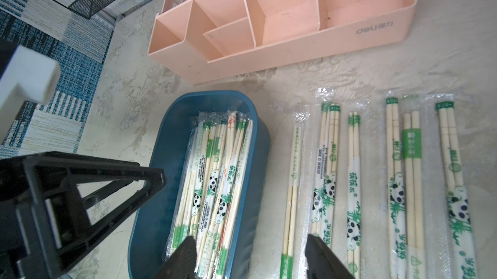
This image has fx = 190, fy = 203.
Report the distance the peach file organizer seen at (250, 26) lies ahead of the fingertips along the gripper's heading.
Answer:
~8.4 inches
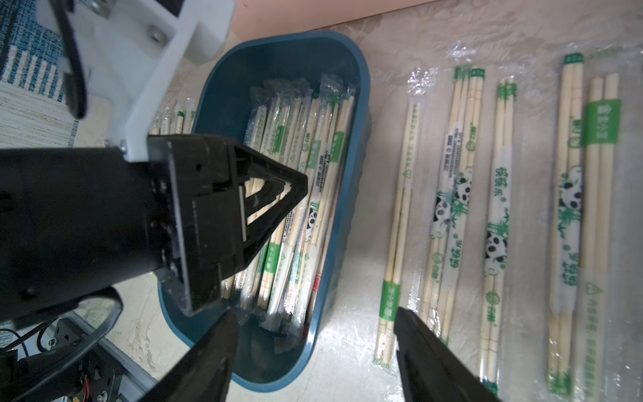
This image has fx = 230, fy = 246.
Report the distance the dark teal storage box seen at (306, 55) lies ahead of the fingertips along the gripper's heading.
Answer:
~6.2 inches
